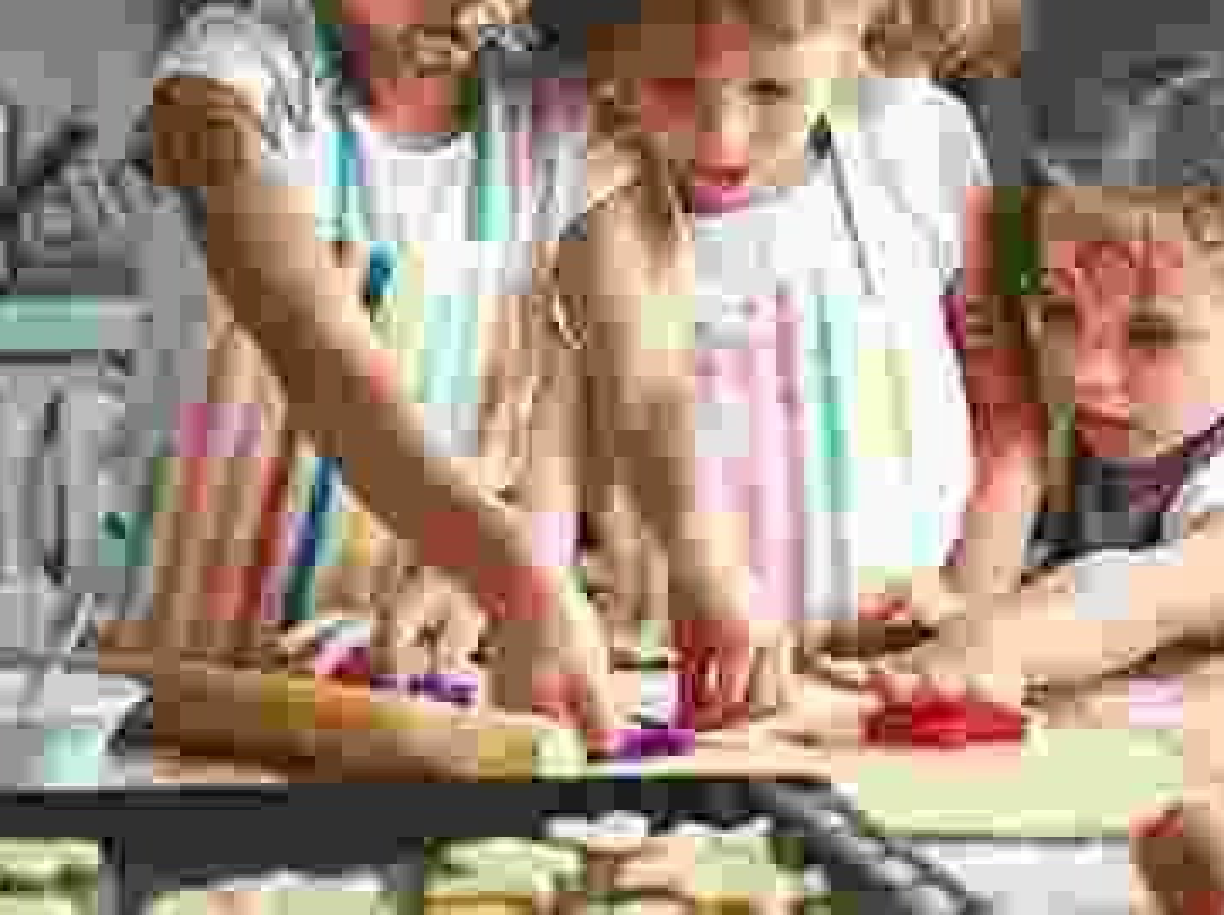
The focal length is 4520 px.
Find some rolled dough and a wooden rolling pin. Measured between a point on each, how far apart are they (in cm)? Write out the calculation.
Rolled dough: pixel (964, 777), depth: about 216.7 cm
Wooden rolling pin: pixel (340, 726), depth: about 216.3 cm
Gap in the image plane: about 30.0 cm
Depth gap = 216.7 - 216.3 = 0.4 cm
Total distance = sqrt(gap in the image plane^2 + depth gap^2) = sqrt(30.0^2 + 0.4^2) = 30.0 cm
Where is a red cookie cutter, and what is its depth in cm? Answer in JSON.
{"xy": [944, 723], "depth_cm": 225.4}
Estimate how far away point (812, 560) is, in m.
2.909
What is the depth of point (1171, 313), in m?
2.830
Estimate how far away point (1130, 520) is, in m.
2.879
